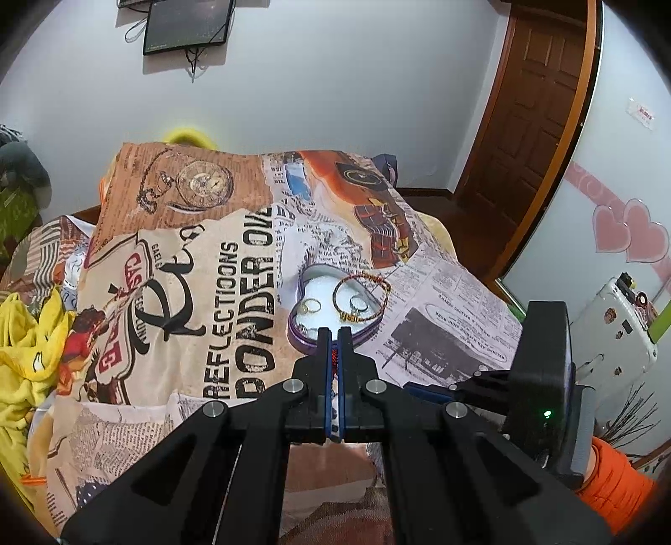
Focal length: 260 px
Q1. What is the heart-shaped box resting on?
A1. The newspaper-print bedding

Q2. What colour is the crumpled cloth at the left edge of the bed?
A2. Yellow

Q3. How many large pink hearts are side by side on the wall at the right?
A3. There are two large pink hearts.

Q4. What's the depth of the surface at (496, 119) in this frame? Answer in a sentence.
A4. The depth is 1464 millimetres.

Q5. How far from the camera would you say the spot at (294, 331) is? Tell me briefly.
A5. Close to 242 millimetres.

